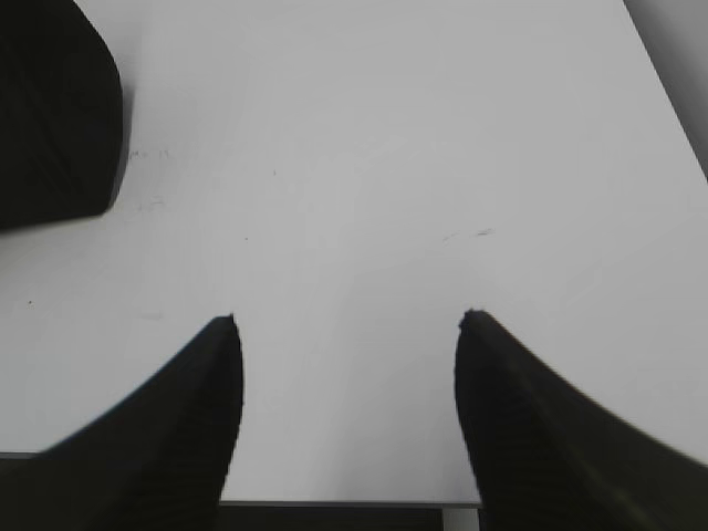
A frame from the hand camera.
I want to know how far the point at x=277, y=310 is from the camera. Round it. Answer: Roughly 36 centimetres
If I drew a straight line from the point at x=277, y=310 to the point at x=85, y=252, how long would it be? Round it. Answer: Roughly 15 centimetres
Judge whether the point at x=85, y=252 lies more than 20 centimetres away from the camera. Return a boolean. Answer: True
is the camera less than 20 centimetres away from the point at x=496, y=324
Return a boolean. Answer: True
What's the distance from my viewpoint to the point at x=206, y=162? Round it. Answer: Roughly 43 centimetres
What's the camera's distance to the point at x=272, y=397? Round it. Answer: Roughly 33 centimetres
